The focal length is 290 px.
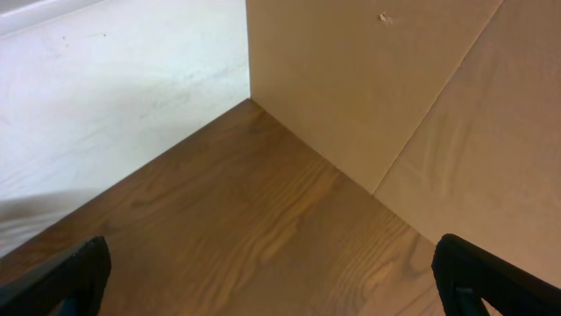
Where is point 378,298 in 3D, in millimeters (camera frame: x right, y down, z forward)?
(184, 261, 519)

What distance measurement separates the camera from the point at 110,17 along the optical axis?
1.351 feet

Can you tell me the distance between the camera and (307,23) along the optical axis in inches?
19.04

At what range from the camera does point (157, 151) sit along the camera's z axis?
2.192 ft

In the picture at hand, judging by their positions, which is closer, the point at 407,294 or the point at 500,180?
the point at 500,180

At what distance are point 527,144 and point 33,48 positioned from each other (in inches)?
24.98

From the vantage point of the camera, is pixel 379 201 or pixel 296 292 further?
pixel 379 201

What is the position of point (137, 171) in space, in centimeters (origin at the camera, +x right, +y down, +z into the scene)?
(-32.5, 3.4, 65.3)

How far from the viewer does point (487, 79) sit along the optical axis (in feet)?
1.082

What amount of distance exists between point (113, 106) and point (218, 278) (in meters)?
0.369

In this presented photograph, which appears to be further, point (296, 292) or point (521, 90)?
point (296, 292)

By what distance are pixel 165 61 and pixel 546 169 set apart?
23.52 inches

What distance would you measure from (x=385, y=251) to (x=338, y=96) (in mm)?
321

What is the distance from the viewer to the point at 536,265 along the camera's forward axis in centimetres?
42.9

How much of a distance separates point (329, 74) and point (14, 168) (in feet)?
1.794

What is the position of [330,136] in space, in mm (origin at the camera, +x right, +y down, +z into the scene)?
(114, -44, 623)

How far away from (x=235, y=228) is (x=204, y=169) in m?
0.163

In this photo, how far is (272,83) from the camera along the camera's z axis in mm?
670

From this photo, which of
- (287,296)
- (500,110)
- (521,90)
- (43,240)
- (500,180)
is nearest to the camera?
(521,90)

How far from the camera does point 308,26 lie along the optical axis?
0.486 m

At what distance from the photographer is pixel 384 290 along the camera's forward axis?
528 millimetres

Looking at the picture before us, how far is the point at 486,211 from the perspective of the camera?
43.6 centimetres

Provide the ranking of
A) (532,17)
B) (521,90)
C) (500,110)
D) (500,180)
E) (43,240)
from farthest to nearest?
(43,240) → (500,180) → (500,110) → (521,90) → (532,17)
